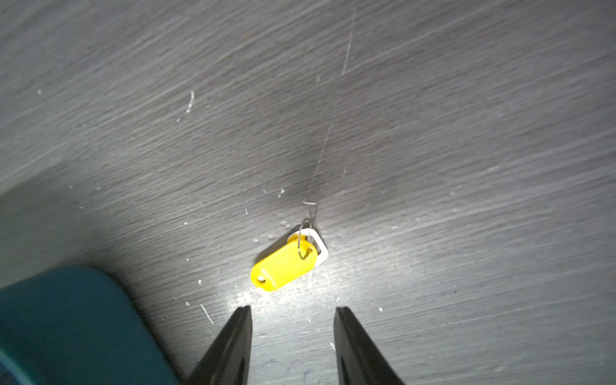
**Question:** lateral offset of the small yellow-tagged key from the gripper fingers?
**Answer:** Left 0.7 cm.

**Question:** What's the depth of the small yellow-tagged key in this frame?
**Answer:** 13.3 cm.

